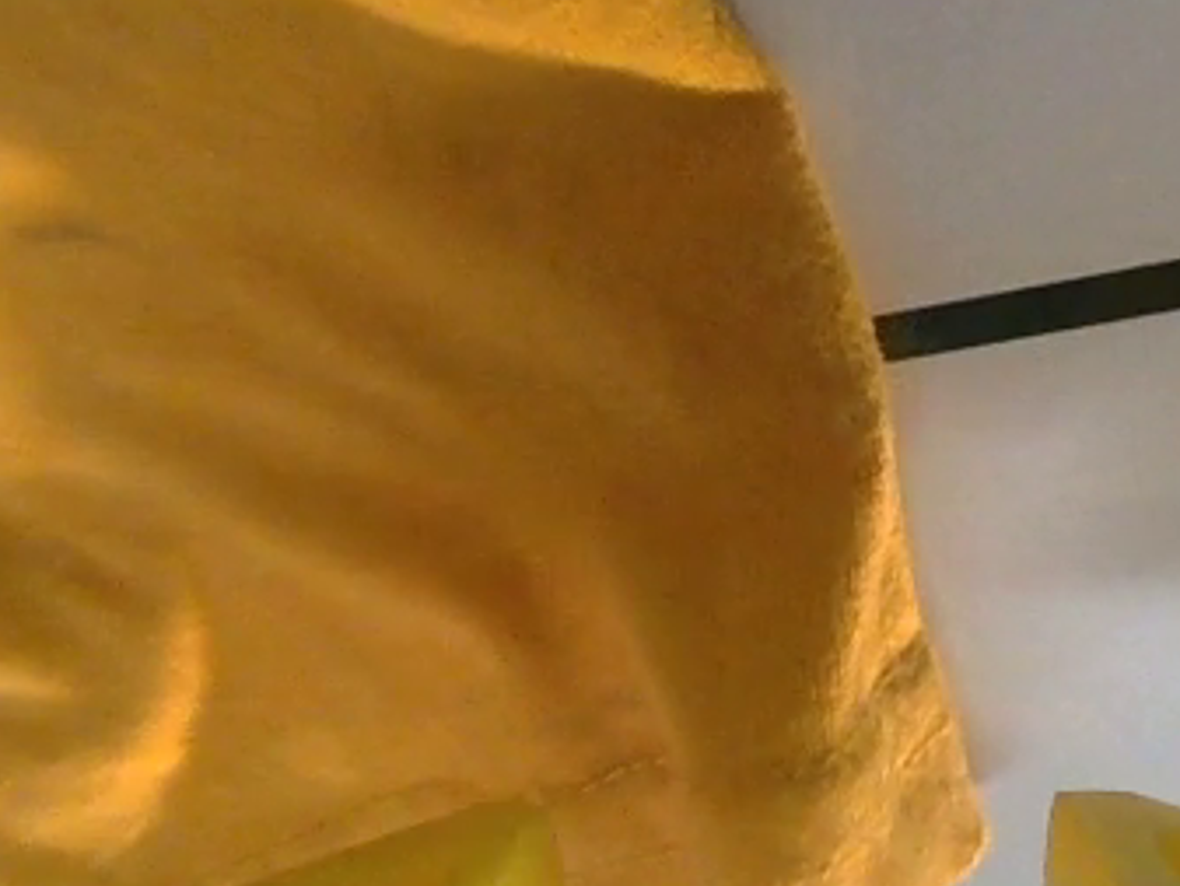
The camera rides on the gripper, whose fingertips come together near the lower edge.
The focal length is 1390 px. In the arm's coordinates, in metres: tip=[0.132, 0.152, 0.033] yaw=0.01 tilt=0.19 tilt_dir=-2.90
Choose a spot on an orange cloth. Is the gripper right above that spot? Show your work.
Orange cloth: pixel (271, 404)
Going straight down, the gripper lands at: (839, 702)
Error right in the image ≈ -0.047 m
Error up in the image ≈ 0.019 m
Image right, in the arm's axes = (cos(yaw), sin(yaw)) = (cos(0.01), sin(0.01)) = (1.000, 0.010)
Image up, in the arm's axes = (-sin(yaw), cos(yaw)) = (-0.010, 1.000)
Move = error right × image right + error up × image up = -0.047 × (1.000, 0.010) + 0.019 × (-0.010, 1.000) = (-0.047, 0.019) m
Goal = tip + move = (0.132, 0.152) + (-0.047, 0.019) = (0.085, 0.171) m
Distance to move = √((-0.047)² + 0.019²) = 0.051 m
Lined up (within 0.02 m)? 0.051 ≥ 0.02, so no
